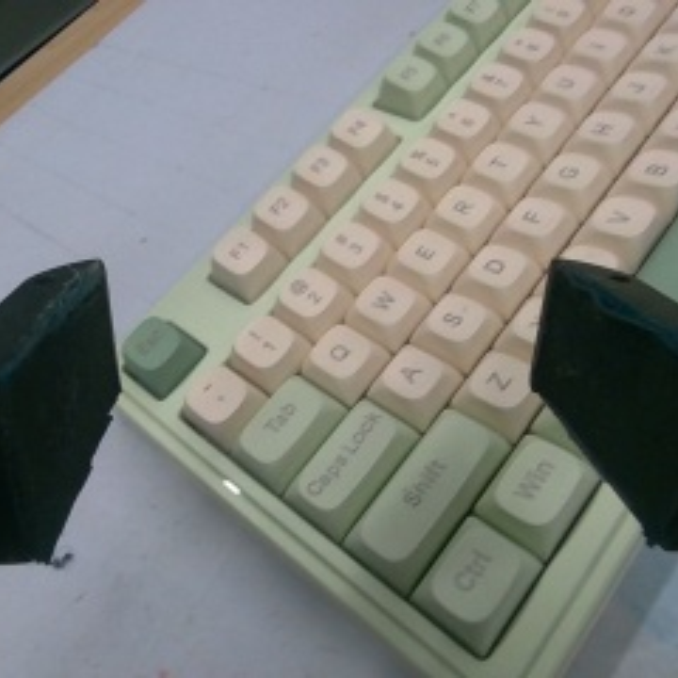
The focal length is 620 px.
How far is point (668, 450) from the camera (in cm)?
7.9
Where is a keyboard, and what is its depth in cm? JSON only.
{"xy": [639, 137], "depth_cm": 17.3}
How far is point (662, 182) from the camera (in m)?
0.159
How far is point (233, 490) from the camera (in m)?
0.155
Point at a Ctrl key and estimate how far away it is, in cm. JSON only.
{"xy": [470, 591], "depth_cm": 12.2}
